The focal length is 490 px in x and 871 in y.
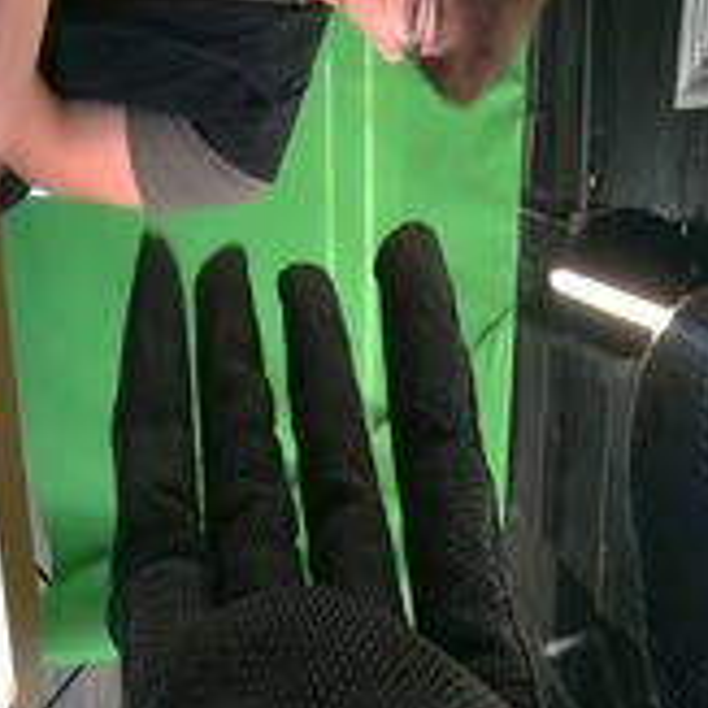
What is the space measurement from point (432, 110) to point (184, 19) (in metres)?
0.805

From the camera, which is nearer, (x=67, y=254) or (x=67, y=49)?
(x=67, y=49)

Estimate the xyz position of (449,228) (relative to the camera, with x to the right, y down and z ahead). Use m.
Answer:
(0.256, -0.192, 1.364)

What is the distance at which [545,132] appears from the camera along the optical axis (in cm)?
234.3

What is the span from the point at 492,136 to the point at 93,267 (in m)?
1.095

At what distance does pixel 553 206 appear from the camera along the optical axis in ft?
7.587

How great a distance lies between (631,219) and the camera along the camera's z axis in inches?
77.38

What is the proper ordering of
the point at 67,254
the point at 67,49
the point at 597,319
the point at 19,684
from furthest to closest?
the point at 597,319
the point at 67,254
the point at 67,49
the point at 19,684

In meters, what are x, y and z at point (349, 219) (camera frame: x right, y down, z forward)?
(-0.015, -0.201, 1.319)

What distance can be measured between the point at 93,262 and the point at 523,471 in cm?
203.6

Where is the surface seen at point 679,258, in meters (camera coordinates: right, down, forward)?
(1.122, -0.185, 1.792)

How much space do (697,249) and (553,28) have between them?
2.802 feet

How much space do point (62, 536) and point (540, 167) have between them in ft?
7.061

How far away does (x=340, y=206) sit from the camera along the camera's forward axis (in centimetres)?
131.3

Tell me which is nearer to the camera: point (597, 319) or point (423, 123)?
point (423, 123)

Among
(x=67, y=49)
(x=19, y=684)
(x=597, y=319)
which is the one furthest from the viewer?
(x=597, y=319)

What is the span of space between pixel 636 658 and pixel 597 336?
731mm

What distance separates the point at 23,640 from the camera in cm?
39.2

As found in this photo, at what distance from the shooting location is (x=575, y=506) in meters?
2.216

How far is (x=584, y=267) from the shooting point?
6.968 ft

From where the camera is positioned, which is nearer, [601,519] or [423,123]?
[423,123]

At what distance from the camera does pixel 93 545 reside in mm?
1366

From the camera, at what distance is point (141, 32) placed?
0.656 m
